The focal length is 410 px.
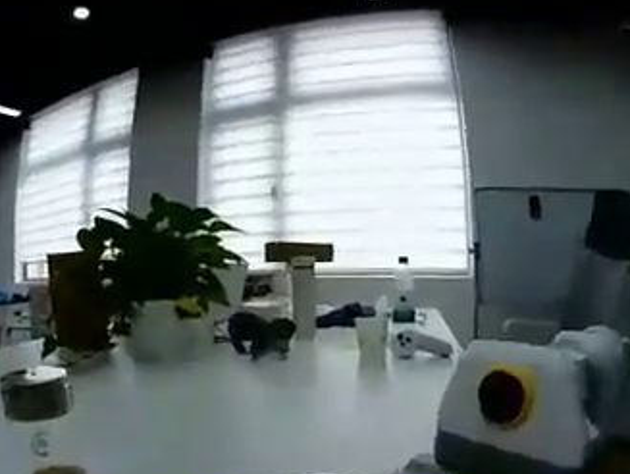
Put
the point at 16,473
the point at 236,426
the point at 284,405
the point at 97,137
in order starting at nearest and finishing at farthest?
the point at 16,473 < the point at 236,426 < the point at 284,405 < the point at 97,137

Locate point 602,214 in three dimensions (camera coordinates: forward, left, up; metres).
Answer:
(1.708, -1.465, 0.182)

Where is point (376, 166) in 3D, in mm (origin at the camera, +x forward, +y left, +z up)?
(2383, -363, 426)

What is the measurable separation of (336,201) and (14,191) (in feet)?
11.01

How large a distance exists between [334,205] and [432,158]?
0.65 meters

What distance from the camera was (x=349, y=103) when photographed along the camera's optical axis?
245.9cm

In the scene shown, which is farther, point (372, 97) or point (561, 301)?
point (372, 97)

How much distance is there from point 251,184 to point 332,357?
6.315 feet

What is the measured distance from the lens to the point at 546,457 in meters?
0.12

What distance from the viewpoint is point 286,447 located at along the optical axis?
380mm

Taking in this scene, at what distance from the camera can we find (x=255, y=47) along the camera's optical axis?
268.8 centimetres

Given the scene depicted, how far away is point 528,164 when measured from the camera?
6.724 feet

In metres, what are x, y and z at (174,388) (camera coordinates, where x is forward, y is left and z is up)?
(0.591, 0.229, -0.237)

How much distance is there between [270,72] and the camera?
263.4 centimetres

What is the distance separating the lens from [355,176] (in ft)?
7.92

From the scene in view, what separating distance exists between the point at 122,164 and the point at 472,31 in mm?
2692

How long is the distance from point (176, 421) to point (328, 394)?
0.23 m

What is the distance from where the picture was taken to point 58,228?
3128mm

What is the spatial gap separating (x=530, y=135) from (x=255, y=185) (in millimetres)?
1718

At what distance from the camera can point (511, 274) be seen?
184.4 centimetres

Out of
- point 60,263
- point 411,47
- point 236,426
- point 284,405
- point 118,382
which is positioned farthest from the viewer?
point 411,47

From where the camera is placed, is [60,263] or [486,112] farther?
[486,112]

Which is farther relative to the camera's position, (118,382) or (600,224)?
(600,224)
